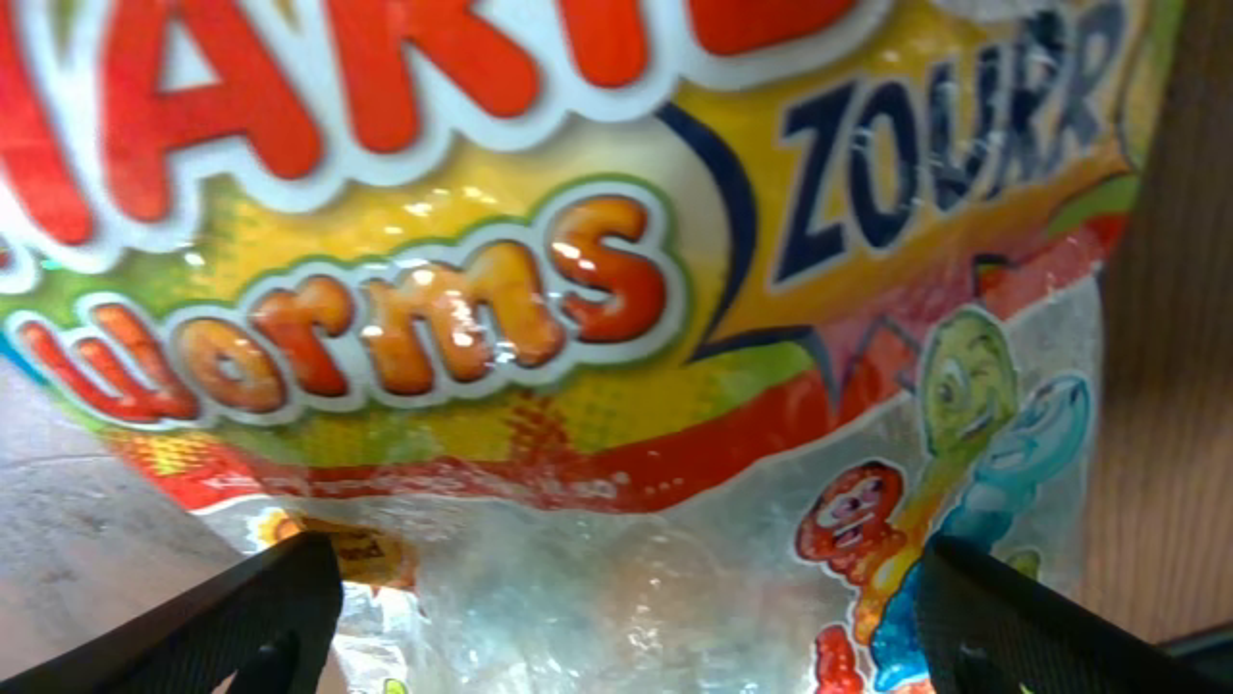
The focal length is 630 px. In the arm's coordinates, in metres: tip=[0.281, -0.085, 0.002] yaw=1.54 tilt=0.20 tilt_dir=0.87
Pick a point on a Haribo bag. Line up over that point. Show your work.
Haribo bag: pixel (567, 295)
Going straight down, the gripper lands at: (616, 569)
Offset right in the picture: about -0.006 m
Offset up in the picture: about 0.054 m
Picture right, in the arm's axes = (cos(yaw), sin(yaw)) = (cos(1.54), sin(1.54)) = (0.031, 1.000)
Picture up, in the arm's axes = (-sin(yaw), cos(yaw)) = (-1.000, 0.031)
Move = offset right * picture right + offset up * picture up = -0.006 * (0.031, 1.000) + 0.054 * (-1.000, 0.031) = (-0.054, -0.004) m
Target = tip + move = (0.281, -0.085) + (-0.054, -0.004) = (0.227, -0.089) m
Distance to move = sqrt((-0.054)^2 + (-0.004)^2) = 0.054 m
Lined up already (within 0.02 m)? 0.054 >= 0.02, so no
